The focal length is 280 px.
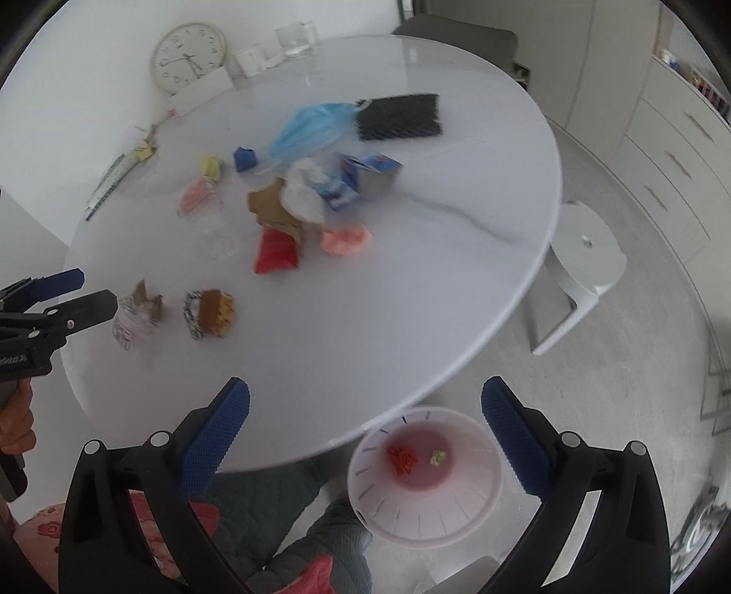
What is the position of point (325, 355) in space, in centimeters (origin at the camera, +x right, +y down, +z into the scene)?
(-3.4, 4.7, 24.1)

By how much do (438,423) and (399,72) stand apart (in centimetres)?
73.7

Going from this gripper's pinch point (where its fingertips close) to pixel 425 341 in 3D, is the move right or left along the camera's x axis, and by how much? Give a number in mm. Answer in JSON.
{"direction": "right", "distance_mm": 50}

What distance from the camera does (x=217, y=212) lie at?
0.341 meters

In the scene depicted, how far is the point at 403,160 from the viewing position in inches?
12.59

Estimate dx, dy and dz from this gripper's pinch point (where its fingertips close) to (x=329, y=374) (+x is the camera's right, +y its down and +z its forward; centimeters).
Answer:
(-3.1, 2.6, 10.5)

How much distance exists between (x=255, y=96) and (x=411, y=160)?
1.564ft

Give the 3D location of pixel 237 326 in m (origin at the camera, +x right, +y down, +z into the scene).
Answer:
(-0.129, 0.026, 0.265)

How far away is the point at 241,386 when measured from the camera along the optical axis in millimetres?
101

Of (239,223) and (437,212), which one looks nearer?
(437,212)

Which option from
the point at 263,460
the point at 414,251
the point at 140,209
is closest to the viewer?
the point at 263,460

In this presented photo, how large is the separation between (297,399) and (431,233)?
0.663 ft

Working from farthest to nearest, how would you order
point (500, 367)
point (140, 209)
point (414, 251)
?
point (500, 367)
point (140, 209)
point (414, 251)

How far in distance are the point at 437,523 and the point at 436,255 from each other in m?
0.464

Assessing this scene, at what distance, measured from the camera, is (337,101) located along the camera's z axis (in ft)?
1.358

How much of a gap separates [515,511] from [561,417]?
37.8 cm

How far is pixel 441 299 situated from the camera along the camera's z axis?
0.244 metres

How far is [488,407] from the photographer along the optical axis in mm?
100

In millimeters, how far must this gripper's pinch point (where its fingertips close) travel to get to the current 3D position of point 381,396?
101

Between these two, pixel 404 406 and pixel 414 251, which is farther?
pixel 414 251

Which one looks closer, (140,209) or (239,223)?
(239,223)

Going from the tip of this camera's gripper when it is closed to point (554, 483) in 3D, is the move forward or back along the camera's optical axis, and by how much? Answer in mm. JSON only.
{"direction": "back", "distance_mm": 78}

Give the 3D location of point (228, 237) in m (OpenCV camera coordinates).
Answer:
(-0.169, -0.079, 0.316)

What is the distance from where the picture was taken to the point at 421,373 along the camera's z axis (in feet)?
0.730

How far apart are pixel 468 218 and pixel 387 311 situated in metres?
0.133

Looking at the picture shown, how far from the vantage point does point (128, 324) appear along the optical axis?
9.90 inches

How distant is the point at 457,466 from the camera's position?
1.773 ft
